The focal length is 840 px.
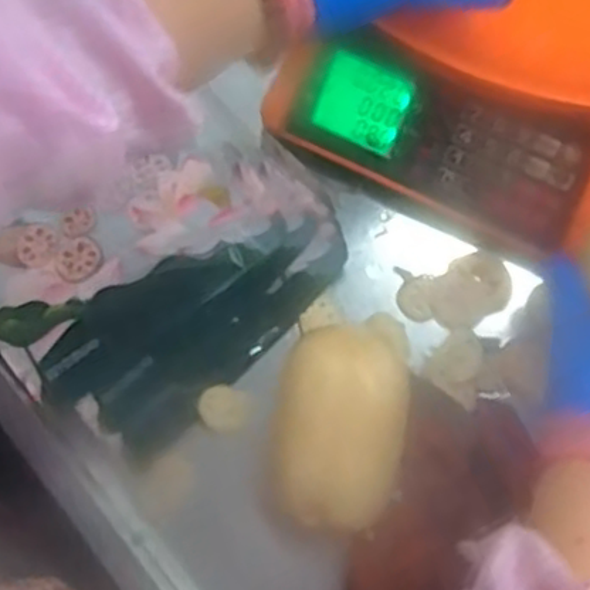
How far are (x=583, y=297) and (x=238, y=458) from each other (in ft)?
0.78

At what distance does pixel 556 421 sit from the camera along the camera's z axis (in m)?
0.41

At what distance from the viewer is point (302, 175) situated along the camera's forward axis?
564 millimetres

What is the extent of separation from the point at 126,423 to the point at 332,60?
264 mm

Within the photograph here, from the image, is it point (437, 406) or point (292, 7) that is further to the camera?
point (437, 406)

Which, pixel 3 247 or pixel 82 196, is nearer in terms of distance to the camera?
pixel 82 196

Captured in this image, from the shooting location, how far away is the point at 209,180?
0.59 metres

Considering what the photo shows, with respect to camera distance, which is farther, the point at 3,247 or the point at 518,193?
the point at 3,247

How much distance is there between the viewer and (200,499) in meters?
0.56

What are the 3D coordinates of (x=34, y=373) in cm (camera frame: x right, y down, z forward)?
(-16.1, 4.6, 57.0)

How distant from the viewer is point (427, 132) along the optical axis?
1.751 ft

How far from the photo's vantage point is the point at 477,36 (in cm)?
46.2

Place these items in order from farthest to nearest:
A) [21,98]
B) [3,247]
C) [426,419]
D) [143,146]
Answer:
[3,247] > [426,419] > [143,146] > [21,98]

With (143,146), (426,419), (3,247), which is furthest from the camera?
(3,247)

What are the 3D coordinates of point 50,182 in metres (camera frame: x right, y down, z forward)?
(-0.105, -0.050, 0.377)

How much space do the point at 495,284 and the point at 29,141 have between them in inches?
12.41

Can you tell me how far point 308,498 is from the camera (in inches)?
19.58

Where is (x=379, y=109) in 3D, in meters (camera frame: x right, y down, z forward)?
(0.055, -0.121, 0.537)

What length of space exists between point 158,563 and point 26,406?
0.13m

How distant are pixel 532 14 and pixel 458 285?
0.18m

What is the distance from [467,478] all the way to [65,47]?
1.064 ft

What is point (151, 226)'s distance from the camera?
58.6 centimetres

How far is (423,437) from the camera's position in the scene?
518mm
